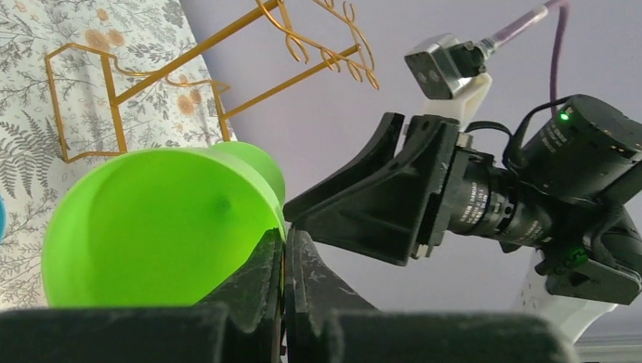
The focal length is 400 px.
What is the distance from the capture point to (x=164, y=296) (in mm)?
155

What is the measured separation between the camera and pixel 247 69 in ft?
2.70

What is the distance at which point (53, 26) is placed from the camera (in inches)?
21.15

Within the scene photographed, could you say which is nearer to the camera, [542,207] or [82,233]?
[82,233]

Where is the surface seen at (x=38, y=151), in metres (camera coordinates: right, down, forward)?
(-0.354, -0.037, 0.474)

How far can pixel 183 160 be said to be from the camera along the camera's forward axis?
142mm

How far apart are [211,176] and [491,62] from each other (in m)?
0.64

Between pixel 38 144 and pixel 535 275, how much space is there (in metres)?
0.57

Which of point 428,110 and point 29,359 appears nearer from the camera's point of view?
point 29,359

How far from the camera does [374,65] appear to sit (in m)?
0.73

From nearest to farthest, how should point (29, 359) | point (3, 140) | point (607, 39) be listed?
1. point (29, 359)
2. point (3, 140)
3. point (607, 39)

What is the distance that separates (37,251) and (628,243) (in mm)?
572

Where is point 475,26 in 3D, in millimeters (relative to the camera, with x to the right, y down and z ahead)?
(248, -251, 663)

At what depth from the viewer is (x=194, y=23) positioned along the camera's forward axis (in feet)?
2.73

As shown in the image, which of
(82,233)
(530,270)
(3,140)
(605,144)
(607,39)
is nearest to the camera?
(82,233)

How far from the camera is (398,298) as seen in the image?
2.820 feet

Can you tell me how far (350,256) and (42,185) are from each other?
0.59 meters

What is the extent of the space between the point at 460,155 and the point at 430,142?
0.02m

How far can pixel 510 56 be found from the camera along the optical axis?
2.149 feet

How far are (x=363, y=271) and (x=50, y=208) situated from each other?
60.6 centimetres

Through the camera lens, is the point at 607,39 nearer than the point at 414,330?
No

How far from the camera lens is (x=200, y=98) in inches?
30.52

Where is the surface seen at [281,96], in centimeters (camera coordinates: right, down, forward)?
(-8.1, -17.4, 81.4)
